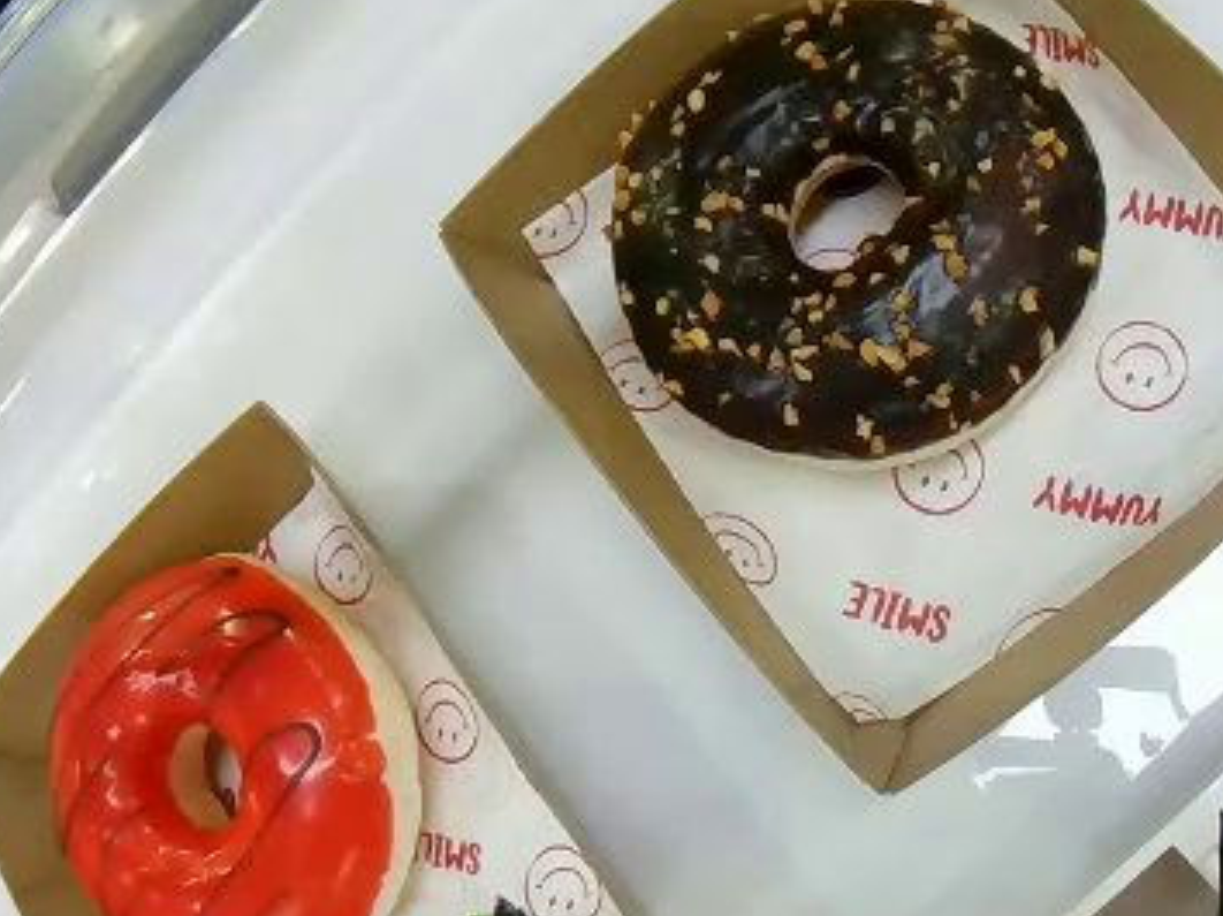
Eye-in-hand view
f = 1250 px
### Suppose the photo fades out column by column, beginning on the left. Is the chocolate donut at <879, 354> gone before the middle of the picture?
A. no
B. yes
A. no

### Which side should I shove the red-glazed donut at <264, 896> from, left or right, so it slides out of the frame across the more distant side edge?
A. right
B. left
B. left

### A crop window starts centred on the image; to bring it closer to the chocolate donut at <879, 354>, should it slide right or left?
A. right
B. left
A. right

